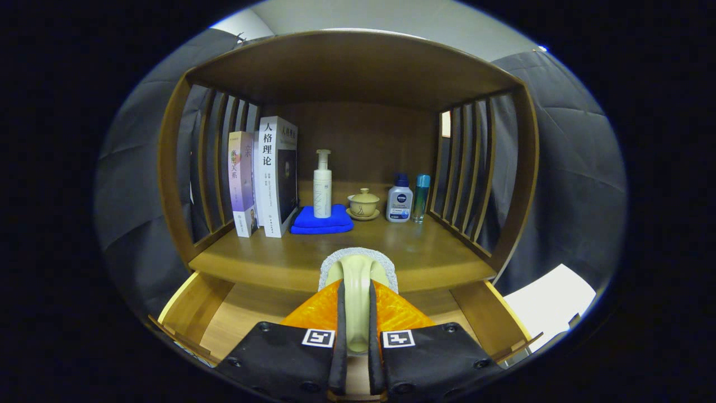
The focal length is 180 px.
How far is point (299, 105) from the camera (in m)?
0.423
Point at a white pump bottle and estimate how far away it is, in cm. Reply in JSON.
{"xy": [321, 174], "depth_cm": 40.1}
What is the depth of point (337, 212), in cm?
44.7
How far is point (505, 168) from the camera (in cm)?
72.3
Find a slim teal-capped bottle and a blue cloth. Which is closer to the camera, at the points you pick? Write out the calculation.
Slim teal-capped bottle: at (423, 178), depth ≈ 42.8 cm
Blue cloth: at (337, 224), depth ≈ 38.5 cm
Depths: 38.5 < 42.8
Answer: blue cloth
